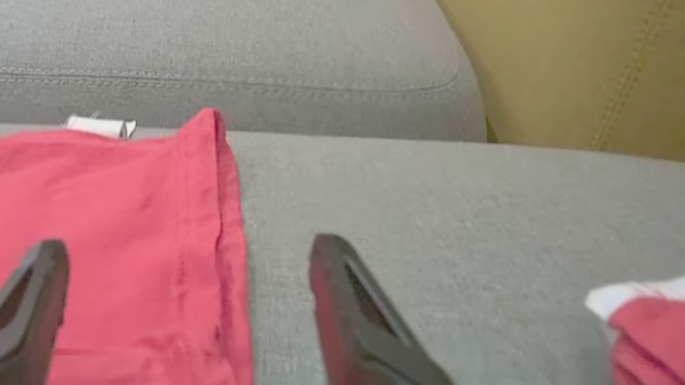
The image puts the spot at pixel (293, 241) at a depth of nine inches.
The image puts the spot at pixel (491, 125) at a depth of twenty-three inches.
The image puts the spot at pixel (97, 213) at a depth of nine inches.
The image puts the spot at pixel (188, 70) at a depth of seventeen inches.
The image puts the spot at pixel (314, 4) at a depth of twenty inches.
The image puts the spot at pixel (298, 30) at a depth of eighteen inches.
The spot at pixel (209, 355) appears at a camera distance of six inches.
